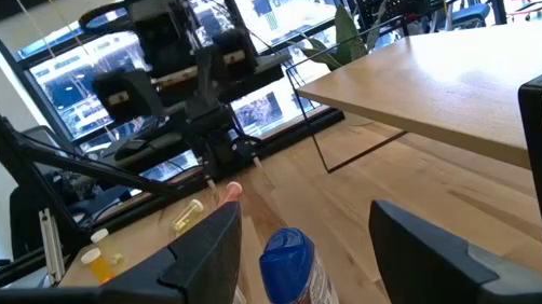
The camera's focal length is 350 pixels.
how far away is the surface at (201, 144) from the camera in this shot
Report lengths in cm. Reply in plain English.
It's roughly 74.7 centimeters from the lens.
Determine whether the surface at (248, 267) is located at a distance greater than 30 centimeters from the camera. Yes or no?
Yes.
Give the depth of the surface at (4, 80) relative to the camera. Report lengths in cm. Reply in plain English.
About 268.4 centimeters.
Find the depth of the surface at (509, 141). Report lengths in cm. Reply in plain English.
Roughly 17.0 centimeters.
Would you say the surface at (71, 77) is behind the surface at (351, 100), depth-wise, from the camera's view? Yes or no?
Yes.
So is the surface at (171, 10) further from the camera than 70 centimeters, would you say? Yes or no?
No.
